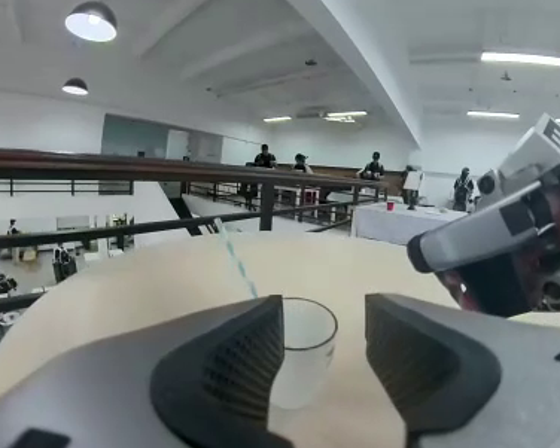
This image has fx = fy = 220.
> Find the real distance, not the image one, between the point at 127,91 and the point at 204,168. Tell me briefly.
Around 6.18 m.
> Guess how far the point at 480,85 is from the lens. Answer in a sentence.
It's roughly 3.15 m from the lens.
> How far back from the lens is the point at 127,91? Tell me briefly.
4.77 m or so.
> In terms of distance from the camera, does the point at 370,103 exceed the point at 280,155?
no
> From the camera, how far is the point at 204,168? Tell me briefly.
Somewhere near 0.86 m.
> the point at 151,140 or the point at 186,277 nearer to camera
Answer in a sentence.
The point at 186,277 is closer.
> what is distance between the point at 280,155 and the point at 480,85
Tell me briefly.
Estimated: 6.07 m.
